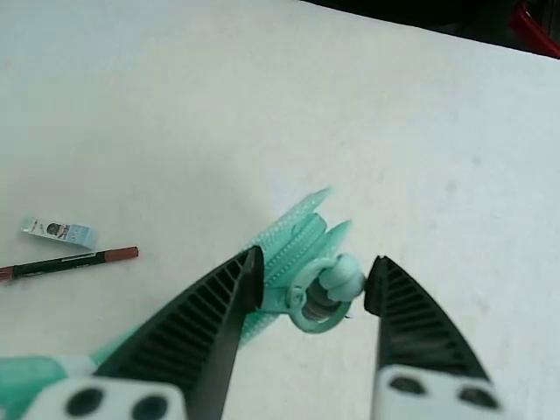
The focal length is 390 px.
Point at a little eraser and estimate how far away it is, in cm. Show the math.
Location: (80, 235)
Edges: (22, 221), (96, 239)
Apparent size = √((96 − 22)² + (239 − 221)²) = 76 px
Real size ≈ 6.3 cm
Distance from the camera = focal length × real size / apparent size = 390 × 6.3 / 76 = 32.3 cm
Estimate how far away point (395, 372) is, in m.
0.082
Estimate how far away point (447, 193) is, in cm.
30.6
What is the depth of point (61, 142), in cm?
31.9
